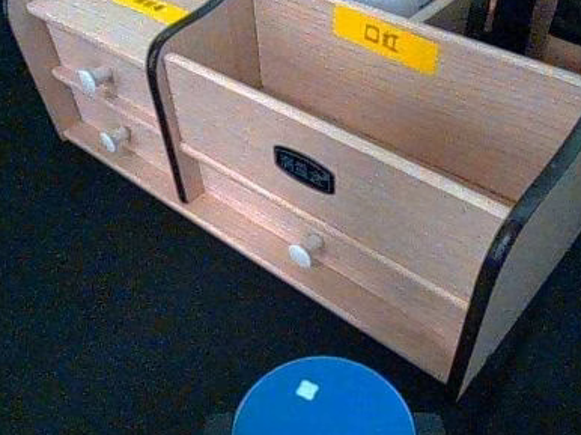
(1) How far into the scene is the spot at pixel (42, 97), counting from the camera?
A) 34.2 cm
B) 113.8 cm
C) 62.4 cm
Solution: A)
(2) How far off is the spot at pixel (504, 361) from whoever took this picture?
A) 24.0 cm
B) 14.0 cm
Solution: A)
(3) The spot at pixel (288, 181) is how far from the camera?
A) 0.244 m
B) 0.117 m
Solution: A)
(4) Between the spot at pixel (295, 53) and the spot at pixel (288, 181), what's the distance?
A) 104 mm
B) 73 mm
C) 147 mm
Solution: B)
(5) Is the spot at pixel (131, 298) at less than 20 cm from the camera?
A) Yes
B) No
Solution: B)
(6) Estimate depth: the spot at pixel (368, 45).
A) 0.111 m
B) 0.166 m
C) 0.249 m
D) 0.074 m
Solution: C)
